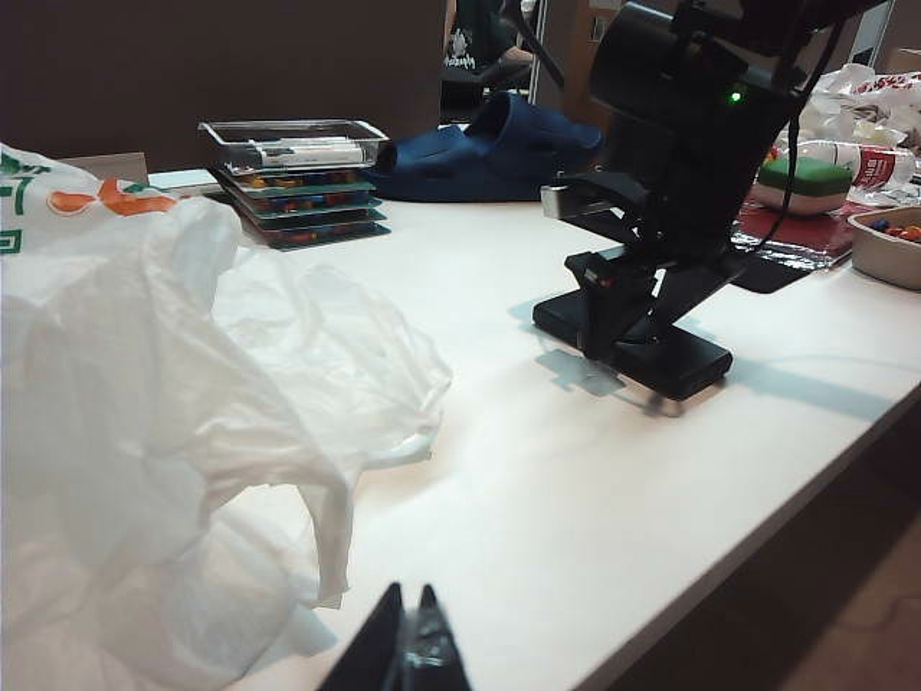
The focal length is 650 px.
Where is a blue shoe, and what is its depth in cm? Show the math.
Pixel: (490, 151)
Opposite edges: (486, 98), (486, 202)
Size in pixels = 202 - 98 = 104 px
Actual size ≈ 13.7 cm
Distance = focal length * actual size / size in pixels = 650 * 13.7 / 104 = 85.6 cm
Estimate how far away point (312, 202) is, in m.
0.652
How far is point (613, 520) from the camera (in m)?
0.336
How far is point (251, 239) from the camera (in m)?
0.634
